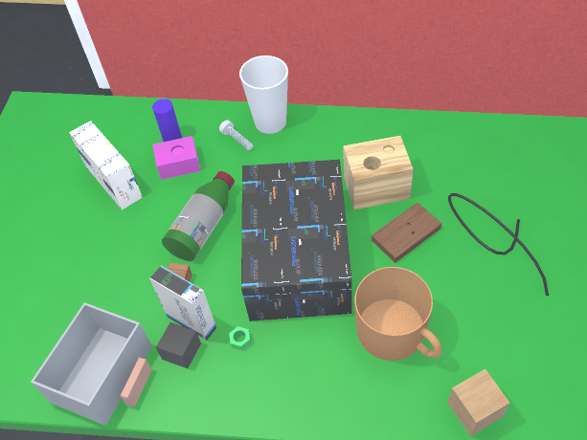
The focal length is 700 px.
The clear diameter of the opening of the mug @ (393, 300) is 9.4 cm.
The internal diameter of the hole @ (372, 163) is 2.6 cm.
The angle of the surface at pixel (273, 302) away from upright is 0°.
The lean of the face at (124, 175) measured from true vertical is 0°.
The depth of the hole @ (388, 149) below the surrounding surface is 0.5 cm.
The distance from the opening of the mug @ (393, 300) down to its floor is 7.8 cm.
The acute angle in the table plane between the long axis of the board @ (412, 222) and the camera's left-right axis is 38°.
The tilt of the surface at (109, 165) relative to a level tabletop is 0°.
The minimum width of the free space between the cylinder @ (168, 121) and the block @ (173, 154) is 1.0 cm.
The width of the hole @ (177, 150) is 2.0 cm.
